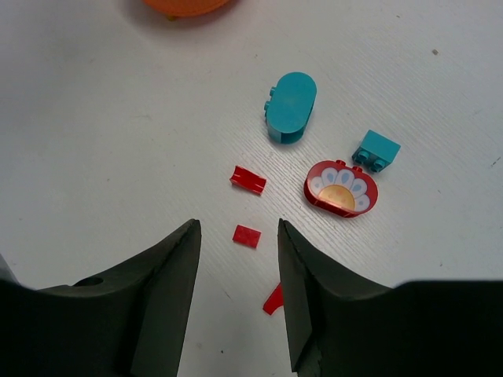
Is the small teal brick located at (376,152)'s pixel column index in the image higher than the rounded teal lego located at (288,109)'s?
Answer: yes
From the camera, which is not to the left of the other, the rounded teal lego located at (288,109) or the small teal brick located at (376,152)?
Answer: the small teal brick
